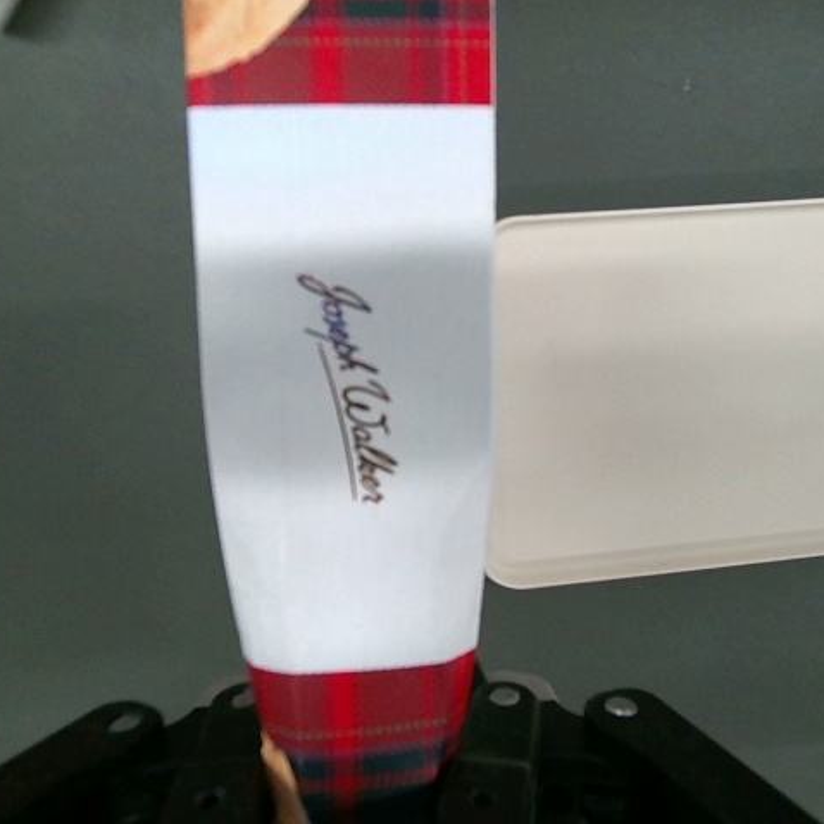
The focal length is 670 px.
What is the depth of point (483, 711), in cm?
10.9
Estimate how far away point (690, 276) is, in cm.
44.2
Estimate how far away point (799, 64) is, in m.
0.410
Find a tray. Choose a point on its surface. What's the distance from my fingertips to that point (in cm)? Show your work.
Where the fingertips would meet: at (374, 633), depth ≈ 16.3 cm
Tray: at (730, 385), depth ≈ 46.7 cm
Ahead = object depth − fingertip depth = 46.7 − 16.3 = 30.4 cm
Right of the fingertips ≈ 22.6 cm
Down from the fingertips ≈ -7.6 cm
Total distance = √(ahead² + right² + down²) = √(30.4² + 22.6² + (-7.6)²) = 38.6 cm
